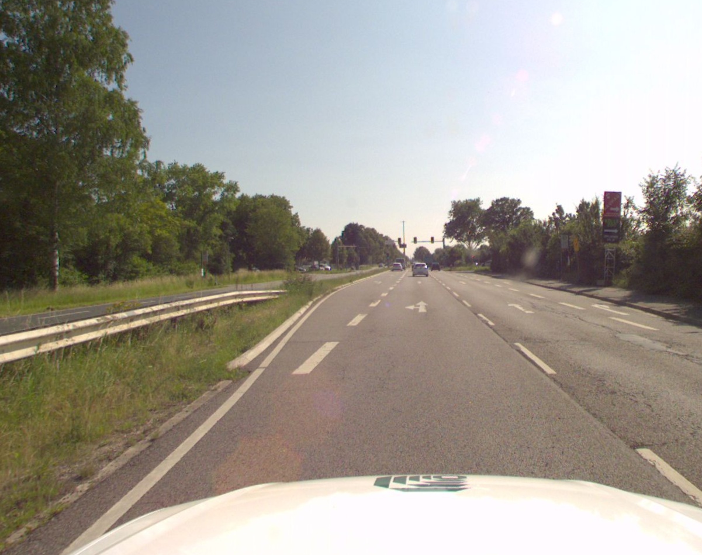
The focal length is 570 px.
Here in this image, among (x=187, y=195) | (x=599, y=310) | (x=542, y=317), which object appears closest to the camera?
(x=542, y=317)

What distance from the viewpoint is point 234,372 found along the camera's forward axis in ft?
28.2

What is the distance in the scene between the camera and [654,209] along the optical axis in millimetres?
23748

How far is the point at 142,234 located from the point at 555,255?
3899 cm

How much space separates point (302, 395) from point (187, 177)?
76.9 meters

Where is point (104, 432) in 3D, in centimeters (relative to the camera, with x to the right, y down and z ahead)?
(-248, 156, 621)

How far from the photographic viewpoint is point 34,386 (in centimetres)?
704

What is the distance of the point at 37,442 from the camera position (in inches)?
224

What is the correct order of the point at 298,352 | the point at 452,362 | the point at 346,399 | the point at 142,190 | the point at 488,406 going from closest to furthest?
the point at 488,406 → the point at 346,399 → the point at 452,362 → the point at 298,352 → the point at 142,190

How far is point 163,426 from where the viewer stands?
6.29m

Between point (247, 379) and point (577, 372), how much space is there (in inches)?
186

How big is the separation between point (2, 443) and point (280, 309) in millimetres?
12057

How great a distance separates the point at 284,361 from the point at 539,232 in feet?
166

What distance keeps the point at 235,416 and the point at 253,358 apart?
3325 mm

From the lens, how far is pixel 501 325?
1370 centimetres

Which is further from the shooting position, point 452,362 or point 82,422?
point 452,362

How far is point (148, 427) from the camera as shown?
247 inches

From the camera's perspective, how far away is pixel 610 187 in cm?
3163

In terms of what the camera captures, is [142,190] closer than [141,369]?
No

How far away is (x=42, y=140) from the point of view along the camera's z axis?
3076 centimetres

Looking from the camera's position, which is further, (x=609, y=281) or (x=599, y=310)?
(x=609, y=281)

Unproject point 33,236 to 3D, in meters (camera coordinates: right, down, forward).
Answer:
(-21.50, -2.86, 41.68)

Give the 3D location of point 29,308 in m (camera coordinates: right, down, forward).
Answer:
(-15.20, 1.42, 29.27)
